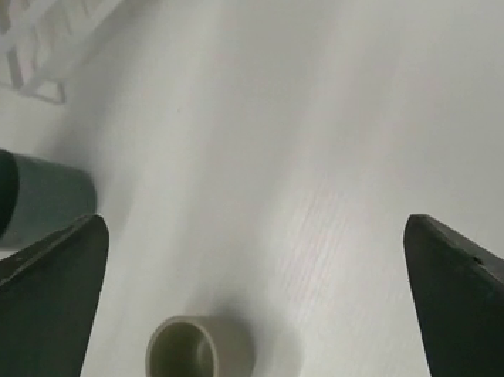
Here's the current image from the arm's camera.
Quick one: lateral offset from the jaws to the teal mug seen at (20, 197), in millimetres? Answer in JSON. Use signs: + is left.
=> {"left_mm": 202}
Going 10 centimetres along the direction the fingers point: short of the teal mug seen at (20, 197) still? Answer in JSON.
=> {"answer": true}
